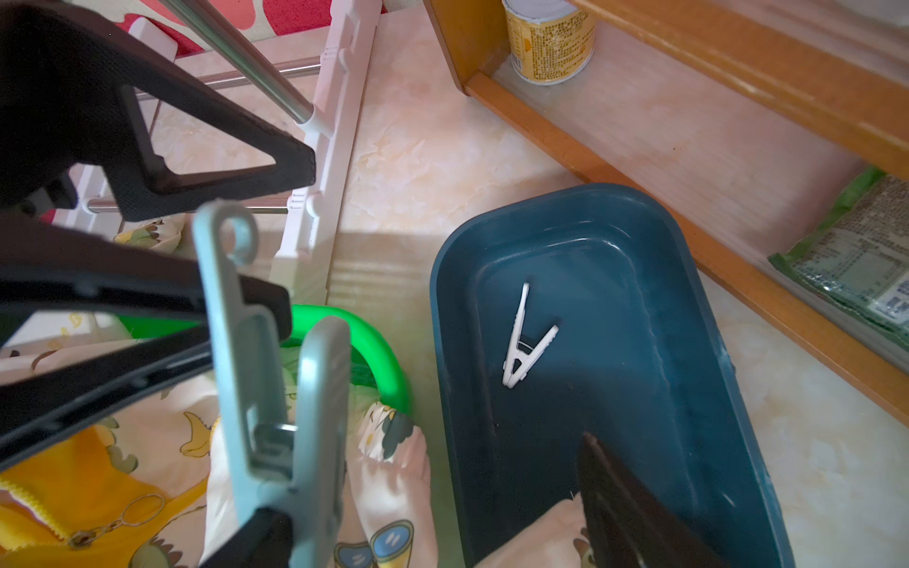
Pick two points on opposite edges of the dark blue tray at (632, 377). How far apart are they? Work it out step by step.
Actual size ~ 16.5 cm
Edges: (442, 409), (733, 369)
Apparent size = sqrt((733 - 442)**2 + (409 - 369)**2) = 294 px
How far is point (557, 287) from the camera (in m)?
0.268
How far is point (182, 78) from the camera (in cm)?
10.7
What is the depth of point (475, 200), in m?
0.309
